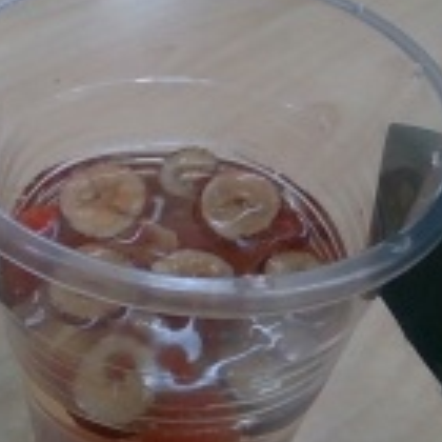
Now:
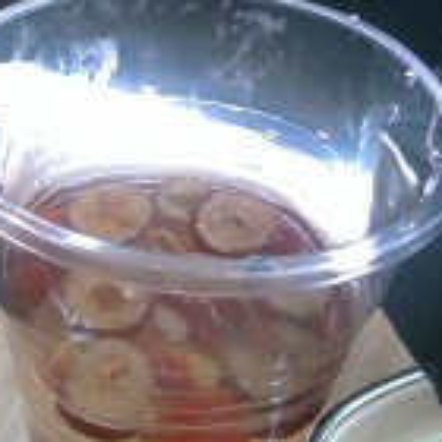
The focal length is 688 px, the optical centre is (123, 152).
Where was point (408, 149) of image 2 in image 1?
moved
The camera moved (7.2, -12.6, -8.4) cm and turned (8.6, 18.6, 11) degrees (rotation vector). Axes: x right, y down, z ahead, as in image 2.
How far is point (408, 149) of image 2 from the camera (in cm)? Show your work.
Same point in image 1: it moved, so can't triangulate
Estimated depth ≈ 9.4 cm
